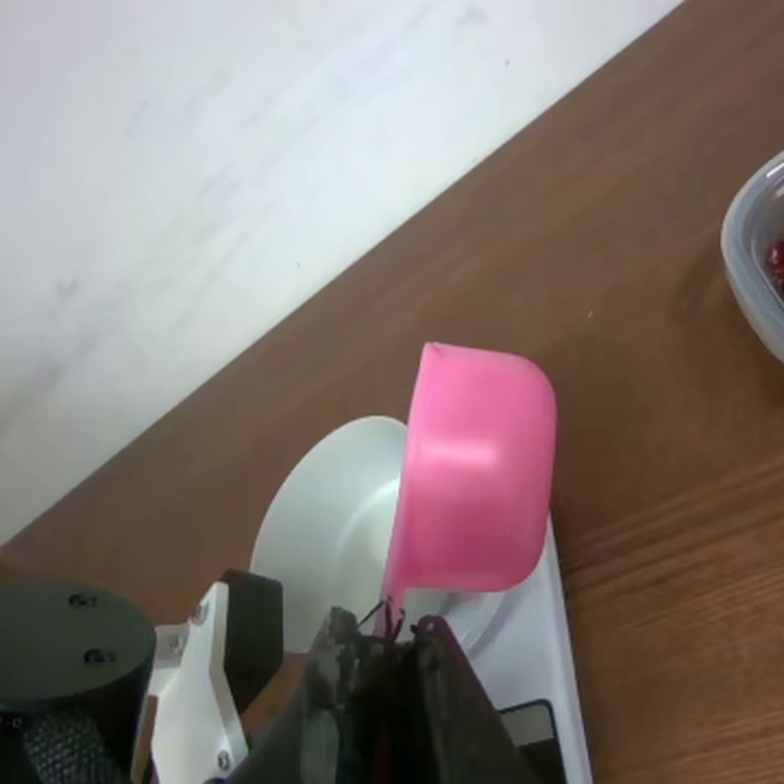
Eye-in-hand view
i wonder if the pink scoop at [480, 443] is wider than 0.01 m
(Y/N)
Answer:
Y
